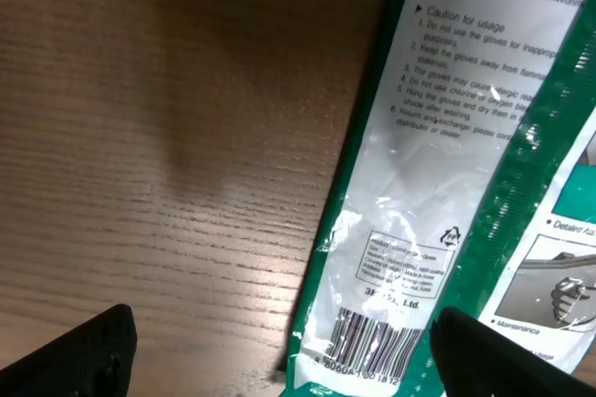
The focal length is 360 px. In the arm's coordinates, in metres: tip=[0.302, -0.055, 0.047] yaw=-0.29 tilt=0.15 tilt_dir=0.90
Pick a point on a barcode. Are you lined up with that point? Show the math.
Barcode: at (371, 347)
Spot straight below the gripper: (272, 236)
Gap right in the picture ≈ 0.044 m
Gap up in the picture ≈ -0.049 m
Picture right, in the arm's axes = (cos(yaw), sin(yaw)) = (cos(-0.29), sin(-0.29)) = (0.958, -0.286)
Picture up, in the arm's axes = (-sin(yaw), cos(yaw)) = (0.286, 0.958)
Move = gap right · picture right + gap up · picture up = 0.044 · (0.958, -0.286) + (-0.049) · (0.286, 0.958) = (0.028, -0.060) m
New position = tip + move = (0.302, -0.055) + (0.028, -0.060) = (0.330, -0.115) m
Length of the move = √(0.028² + (-0.060)²) = 0.066 m
Lined up (within 0.02 m)? 0.066 ≥ 0.02, so no
